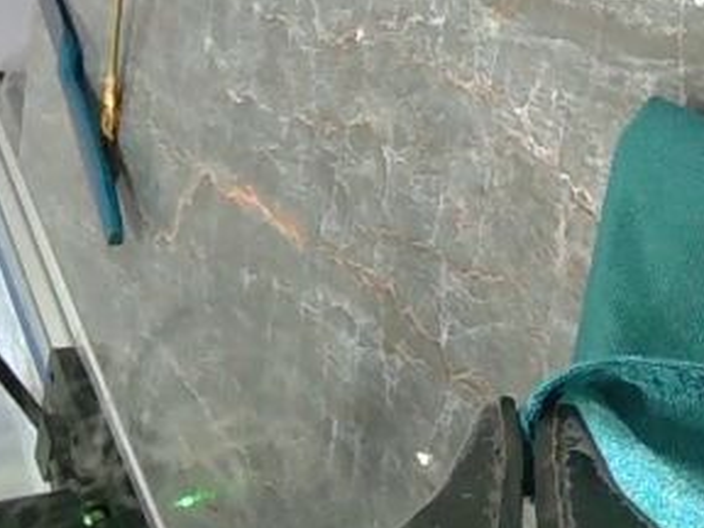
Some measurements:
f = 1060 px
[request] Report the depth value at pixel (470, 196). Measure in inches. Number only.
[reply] 9.2
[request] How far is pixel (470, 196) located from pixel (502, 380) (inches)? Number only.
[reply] 1.6
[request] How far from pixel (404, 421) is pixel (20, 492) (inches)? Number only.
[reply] 15.7
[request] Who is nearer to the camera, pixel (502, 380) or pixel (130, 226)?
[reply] pixel (502, 380)
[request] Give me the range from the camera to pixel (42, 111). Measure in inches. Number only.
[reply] 21.4
